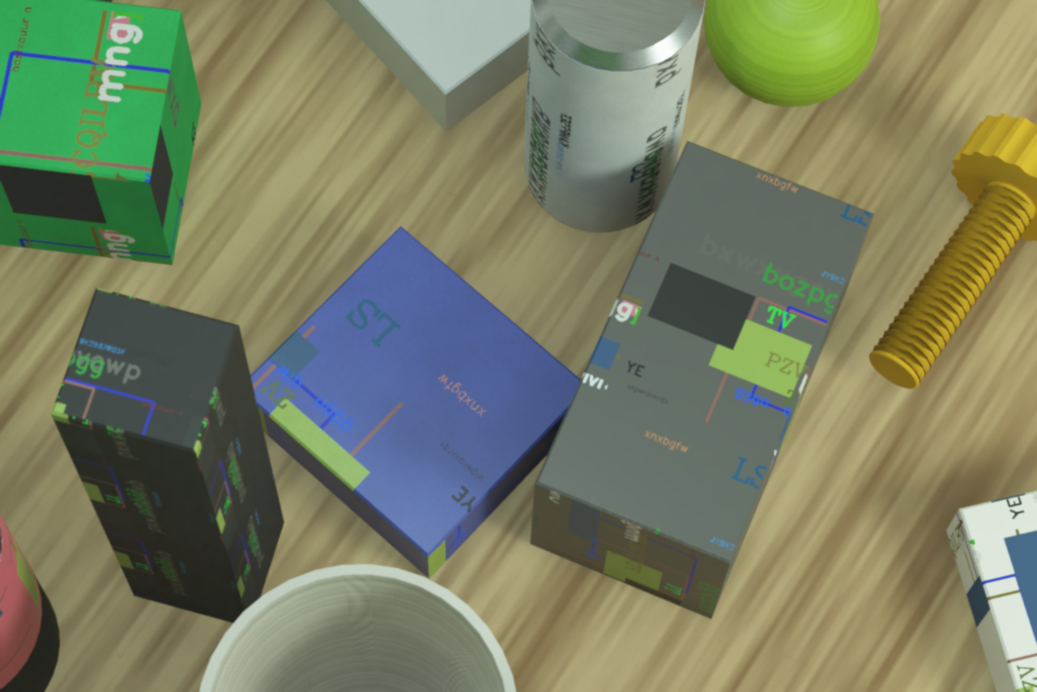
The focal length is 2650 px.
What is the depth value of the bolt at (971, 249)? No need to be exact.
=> about 0.89 metres
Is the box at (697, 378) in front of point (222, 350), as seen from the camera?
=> no
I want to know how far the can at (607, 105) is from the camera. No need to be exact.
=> about 0.82 metres
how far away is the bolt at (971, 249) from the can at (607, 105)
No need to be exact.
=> about 0.15 metres
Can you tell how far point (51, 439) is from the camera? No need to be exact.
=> about 0.89 metres
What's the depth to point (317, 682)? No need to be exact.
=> about 0.83 metres
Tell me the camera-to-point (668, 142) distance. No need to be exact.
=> about 0.87 metres
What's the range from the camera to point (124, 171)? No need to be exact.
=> about 0.85 metres
